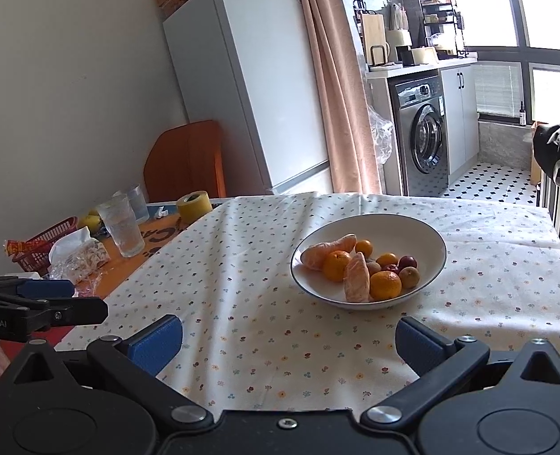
which farther the point at (100, 56) vs the point at (491, 183) = The point at (491, 183).
viewer distance to the point at (458, 46) = 212 cm.
depth at the point at (458, 51) = 213 cm.
